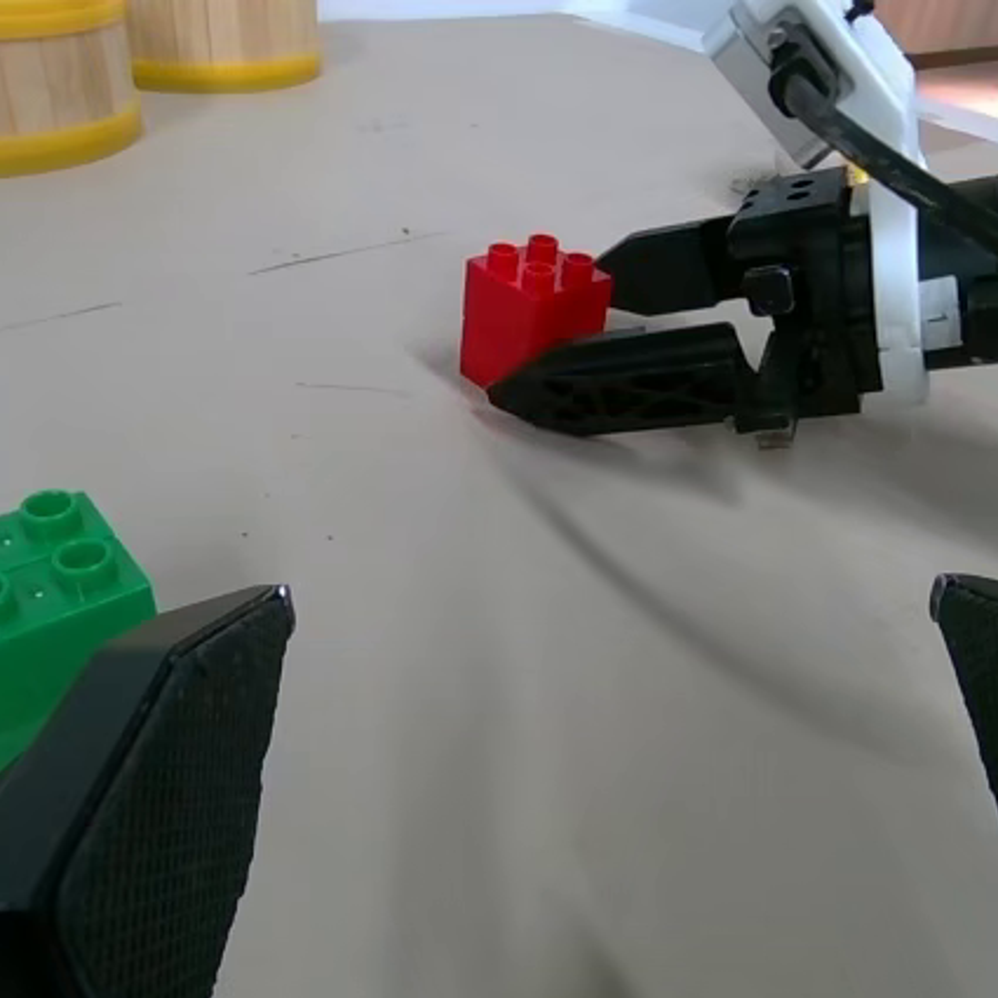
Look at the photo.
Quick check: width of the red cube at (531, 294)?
About 4.3 centimetres.
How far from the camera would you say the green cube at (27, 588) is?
About 15.2 centimetres.
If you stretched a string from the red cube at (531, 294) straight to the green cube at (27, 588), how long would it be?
About 14.8 centimetres.
